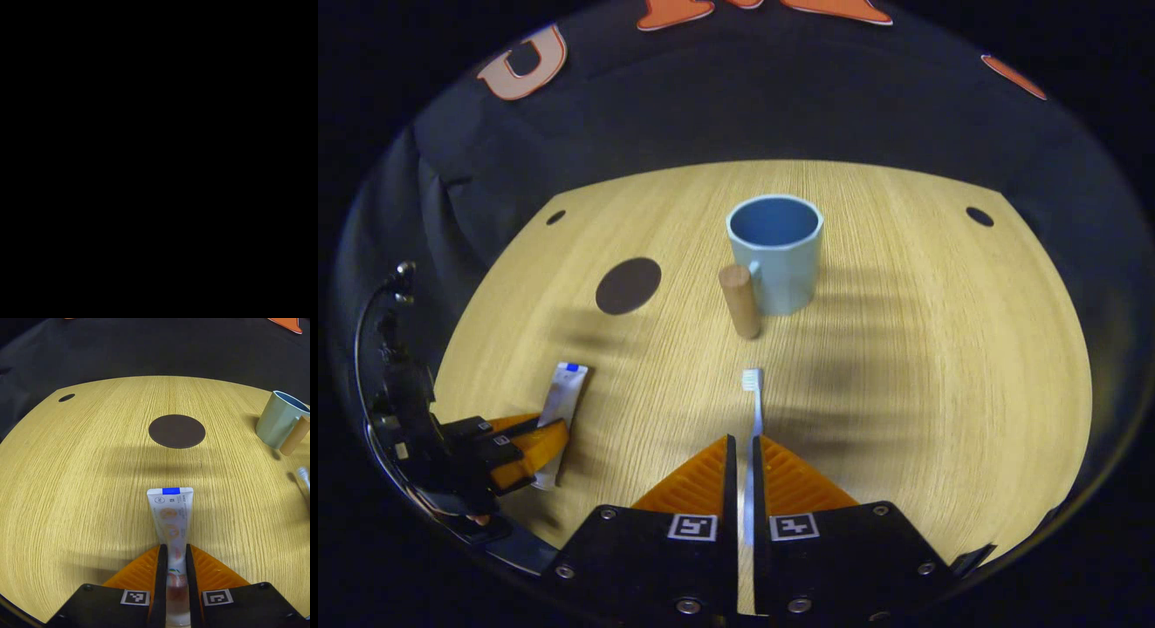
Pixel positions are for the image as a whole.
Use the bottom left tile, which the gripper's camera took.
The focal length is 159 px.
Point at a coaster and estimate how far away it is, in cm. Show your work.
Position in the image: (177, 431)
Edge pixels: (148, 431), (205, 431)
Size in the image = 205 - 148 = 57 px
Actual size: about 9.7 cm
Distance = focal length * actual size / size in the image = 159 * 9.7 / 57 = 27.1 cm
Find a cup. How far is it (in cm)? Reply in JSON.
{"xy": [277, 418], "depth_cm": 21.1}
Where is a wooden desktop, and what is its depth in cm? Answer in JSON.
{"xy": [56, 496], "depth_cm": 17.7}
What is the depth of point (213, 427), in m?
0.271
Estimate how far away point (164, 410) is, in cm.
29.3
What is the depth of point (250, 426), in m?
0.287
